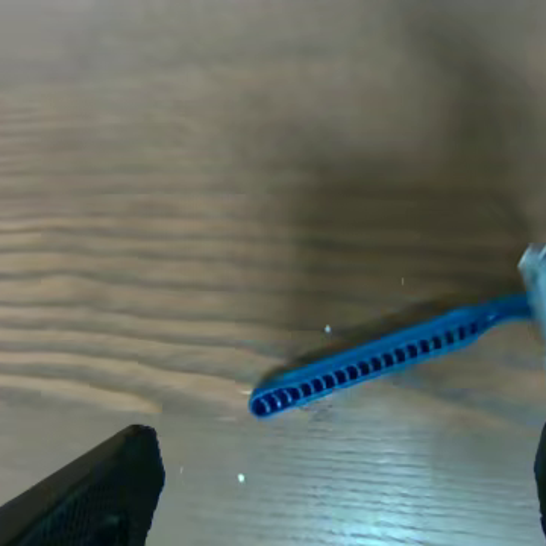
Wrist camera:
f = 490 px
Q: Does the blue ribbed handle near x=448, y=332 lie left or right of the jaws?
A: right
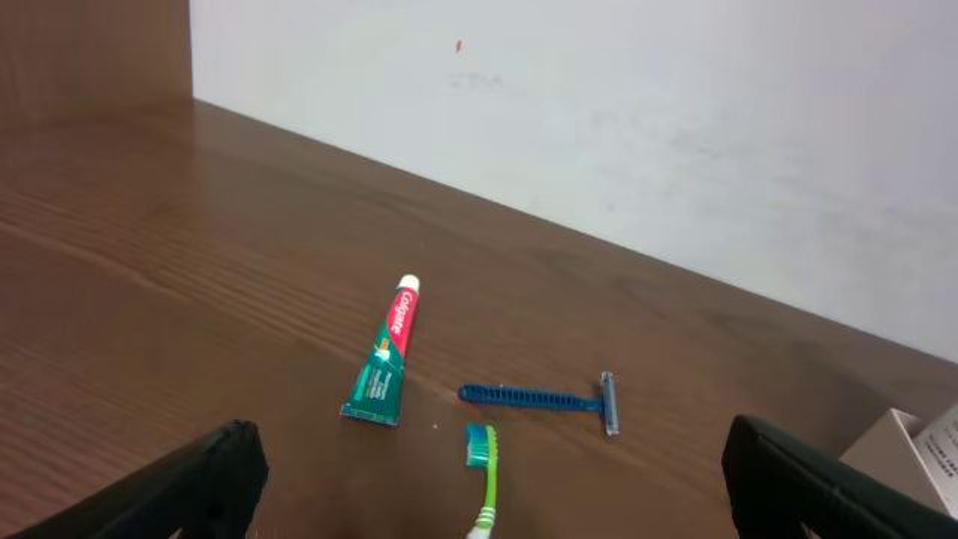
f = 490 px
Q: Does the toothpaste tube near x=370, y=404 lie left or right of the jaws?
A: left
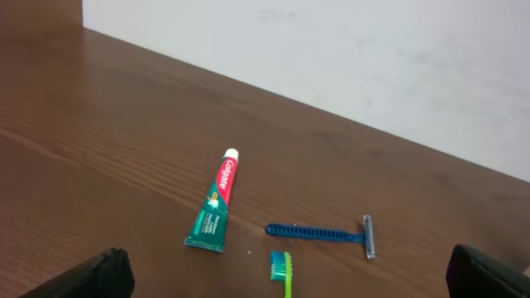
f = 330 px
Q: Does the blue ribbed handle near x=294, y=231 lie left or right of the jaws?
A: right
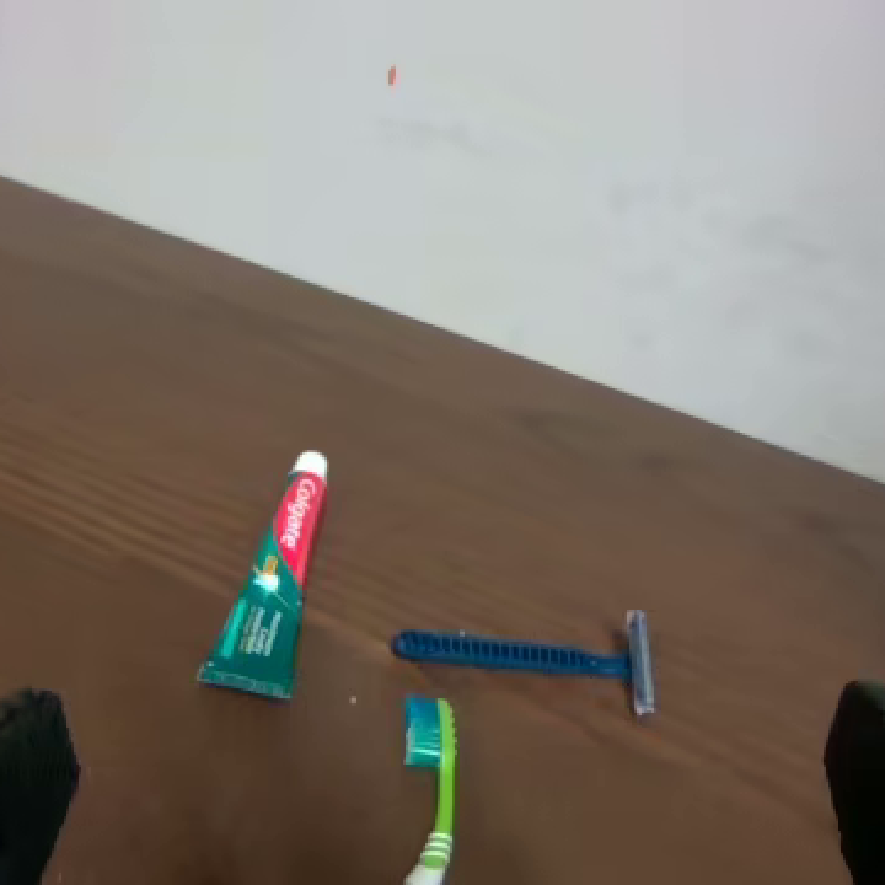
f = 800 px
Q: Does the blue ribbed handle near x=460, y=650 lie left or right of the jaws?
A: right
